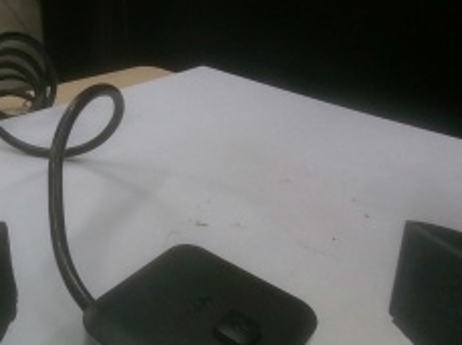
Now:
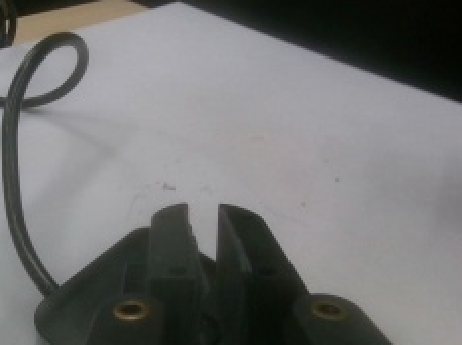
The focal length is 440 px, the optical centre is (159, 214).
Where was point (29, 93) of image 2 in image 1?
[70, 143]
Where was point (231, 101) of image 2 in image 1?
[257, 149]
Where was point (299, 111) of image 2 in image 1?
[325, 156]
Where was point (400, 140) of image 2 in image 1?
[428, 180]
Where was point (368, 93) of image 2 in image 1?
[392, 139]
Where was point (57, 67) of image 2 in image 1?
[95, 117]
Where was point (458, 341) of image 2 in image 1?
out of view
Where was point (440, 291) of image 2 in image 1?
out of view
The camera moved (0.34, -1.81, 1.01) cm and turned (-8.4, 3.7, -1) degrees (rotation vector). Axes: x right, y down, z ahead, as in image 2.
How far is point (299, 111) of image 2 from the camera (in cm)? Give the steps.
In image 1: (325, 156)
Lens distortion: small
With the camera's turn undone = (325, 156) rotated by (8.4, -3.7, 1) degrees = (299, 93)
Parallax in y = 93 - 111 = -18 px
Pixels from centre = 93 - 214 = -121 px
Depth = (focal length * move down - pixels from centre * move ahead) / parallax = (440 * (-1.81) - (-121) * 1.01) / (-18) = (-796.4 - (-122.21)) / (-18) = -674.19 / (-18) = 37.5 cm
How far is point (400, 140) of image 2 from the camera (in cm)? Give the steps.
In image 1: (428, 180)
Lens distortion: small
With the camera's turn undone = (428, 180) rotated by (8.4, -3.7, 1) degrees = (397, 121)
Parallax in y = 121 - 140 = -19 px
Pixels from centre = 121 - 214 = -93 px
Depth = (focal length * move down - pixels from centre * move ahead) / parallax = (440 * (-1.81) - (-93) * 1.01) / (-19) = (-796.4 - (-93.93)) / (-19) = -702.47 / (-19) = 37.0 cm
